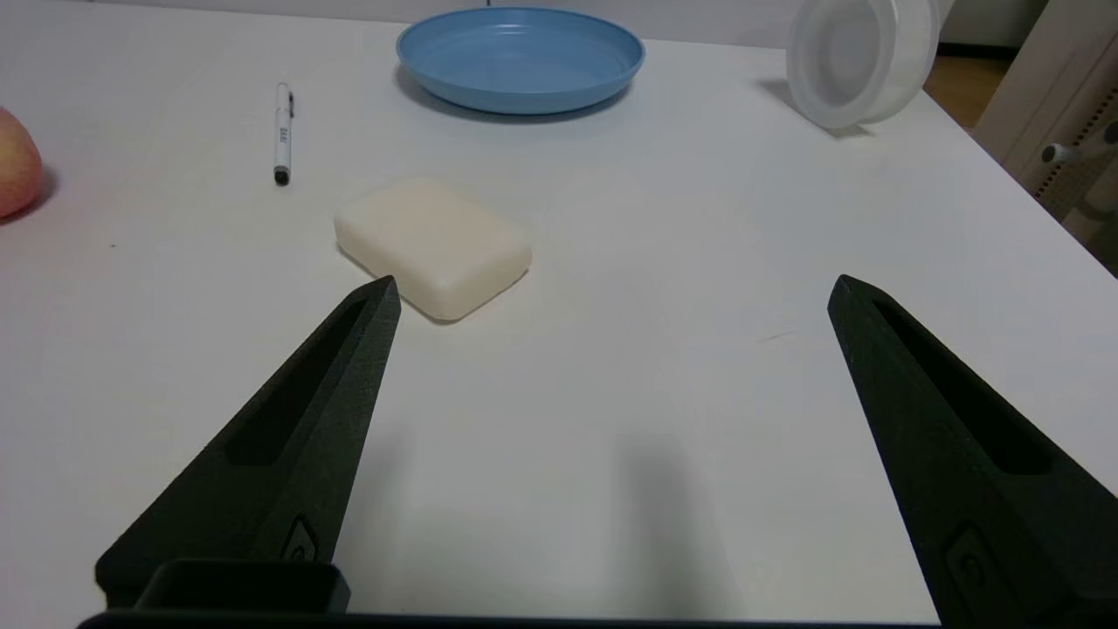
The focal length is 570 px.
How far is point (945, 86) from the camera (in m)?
2.060
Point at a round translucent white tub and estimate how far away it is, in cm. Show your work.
Pixel: (860, 56)
Endpoints: (787, 64), (931, 64)
Span in pixels = 931 - 787 = 144 px
True span ~ 10.4 cm
Distance from the camera = focal length * true span / span in pixels = 570 * 10.4 / 144 = 41.2 cm
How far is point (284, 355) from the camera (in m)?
0.245
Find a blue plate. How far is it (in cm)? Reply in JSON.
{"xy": [521, 58], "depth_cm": 50.3}
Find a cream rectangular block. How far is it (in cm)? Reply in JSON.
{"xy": [434, 247], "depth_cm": 26.2}
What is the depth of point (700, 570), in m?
0.188
